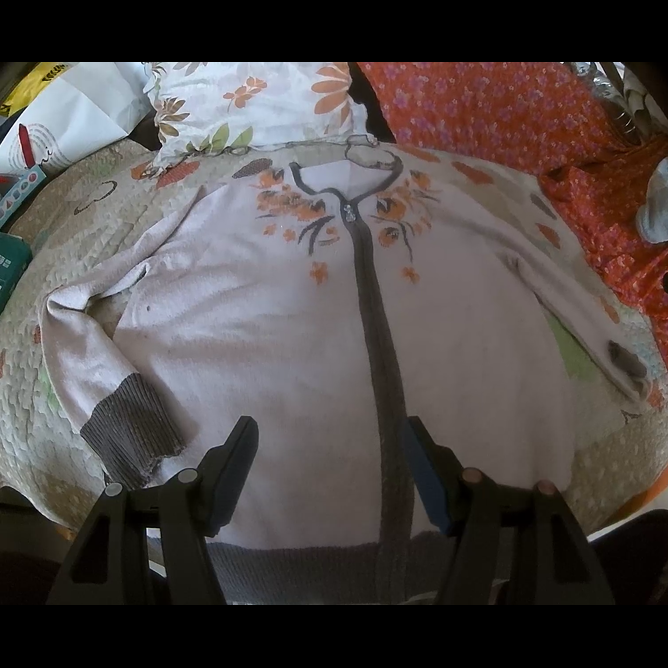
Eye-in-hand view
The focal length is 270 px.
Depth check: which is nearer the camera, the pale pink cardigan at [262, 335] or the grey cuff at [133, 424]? grey cuff
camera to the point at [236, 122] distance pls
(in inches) 14.1
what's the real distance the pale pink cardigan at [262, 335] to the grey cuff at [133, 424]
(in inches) 4.5
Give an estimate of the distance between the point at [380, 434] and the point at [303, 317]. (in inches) 4.0
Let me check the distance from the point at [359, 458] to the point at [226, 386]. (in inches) 4.0
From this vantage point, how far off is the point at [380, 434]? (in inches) 6.5
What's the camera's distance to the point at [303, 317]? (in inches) 8.1
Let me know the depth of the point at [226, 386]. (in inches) 6.9
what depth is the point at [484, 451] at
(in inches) 6.2
